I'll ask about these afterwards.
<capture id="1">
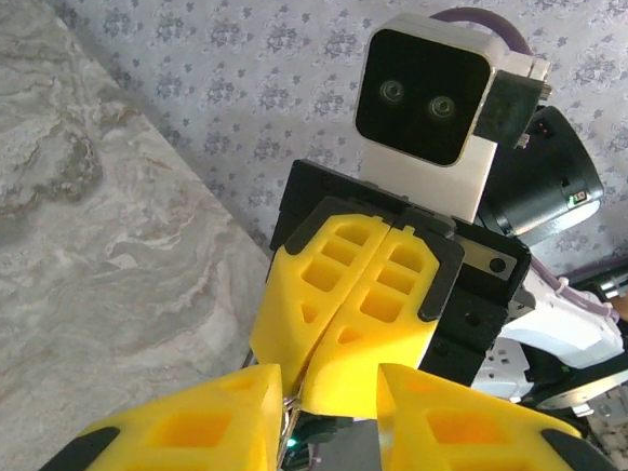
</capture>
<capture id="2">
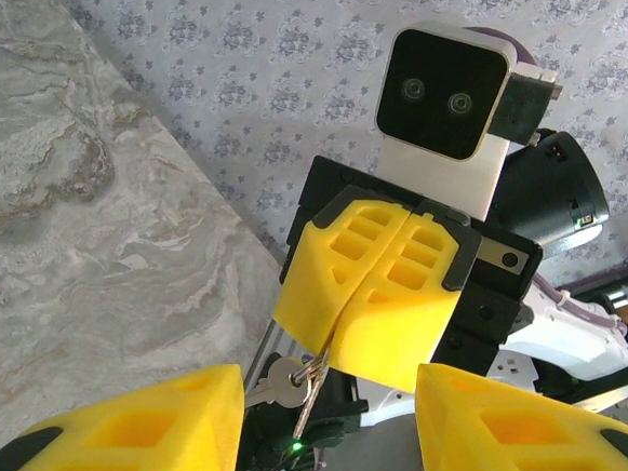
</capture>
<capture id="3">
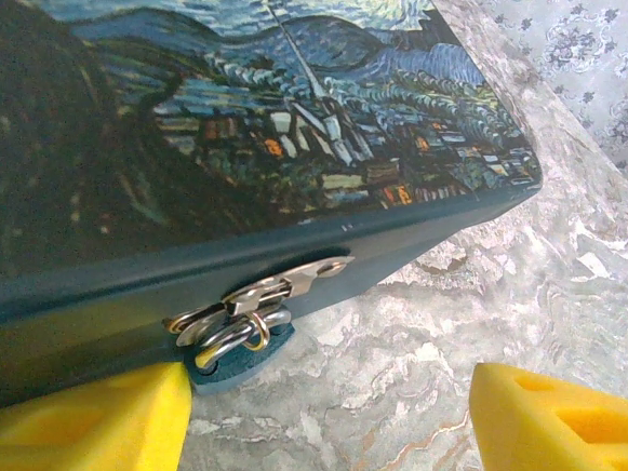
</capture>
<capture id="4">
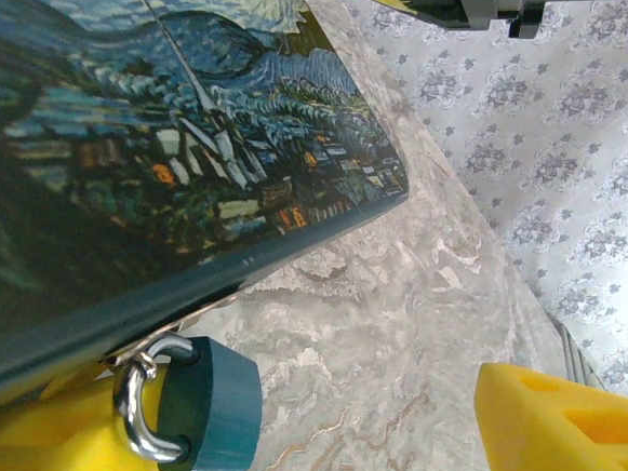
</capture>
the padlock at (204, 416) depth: 0.076 metres
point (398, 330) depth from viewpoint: 0.231 metres
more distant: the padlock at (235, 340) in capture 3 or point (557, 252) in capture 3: Point (557, 252) in capture 3
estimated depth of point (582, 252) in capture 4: 0.544 metres
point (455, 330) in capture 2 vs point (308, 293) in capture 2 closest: Point (308, 293) in capture 2
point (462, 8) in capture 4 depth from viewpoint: 0.127 metres
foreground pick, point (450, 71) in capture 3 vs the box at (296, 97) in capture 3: The box at (296, 97) in capture 3
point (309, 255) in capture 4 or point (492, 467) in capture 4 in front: Point (492, 467) in capture 4
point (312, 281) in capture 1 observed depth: 0.125 metres
